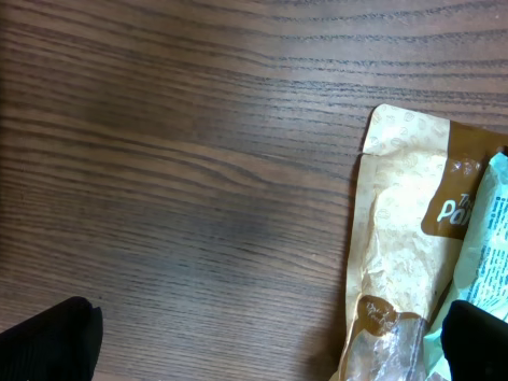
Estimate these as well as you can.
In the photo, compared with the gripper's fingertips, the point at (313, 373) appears lower.
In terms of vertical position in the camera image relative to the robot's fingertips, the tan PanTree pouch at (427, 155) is further up.
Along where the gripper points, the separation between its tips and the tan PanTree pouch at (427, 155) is 11 centimeters.
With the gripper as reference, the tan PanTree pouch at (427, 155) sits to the right.
